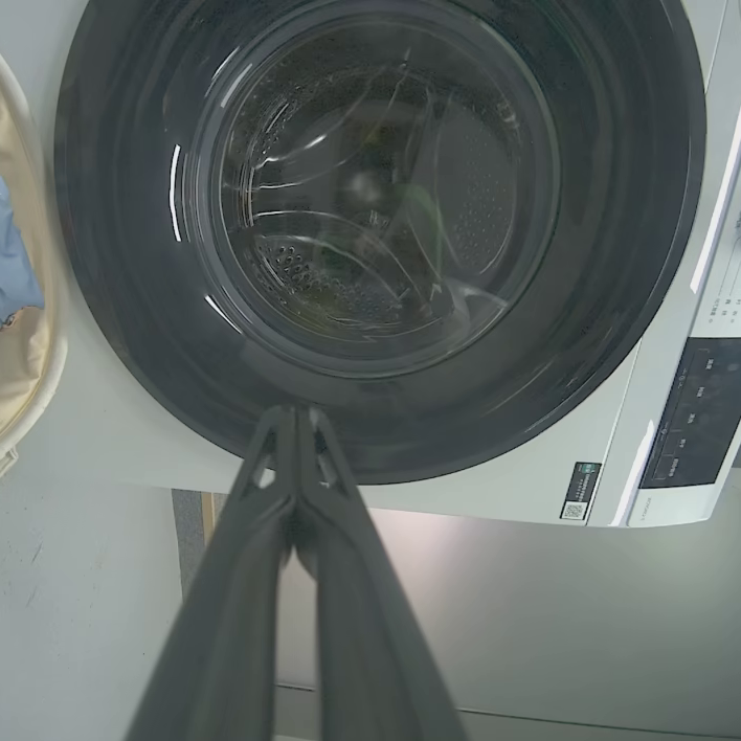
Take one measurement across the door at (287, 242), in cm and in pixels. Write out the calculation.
Actual span: about 49.2 cm
Endpoints: (66, 242), (686, 242)
Span in the image = 686 - 66 = 620 px
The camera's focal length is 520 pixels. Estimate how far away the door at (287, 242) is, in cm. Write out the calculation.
Depth = focal length * actual span / span in the image = 520 * 49.2 / 620 = 41.3 cm
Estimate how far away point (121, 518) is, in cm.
109.4
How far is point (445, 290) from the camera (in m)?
0.461
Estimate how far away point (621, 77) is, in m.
0.359
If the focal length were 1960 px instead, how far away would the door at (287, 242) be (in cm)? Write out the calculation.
Depth = focal length * actual span / span in the image = 1960 * 49.2 / 620 = 155.5 cm
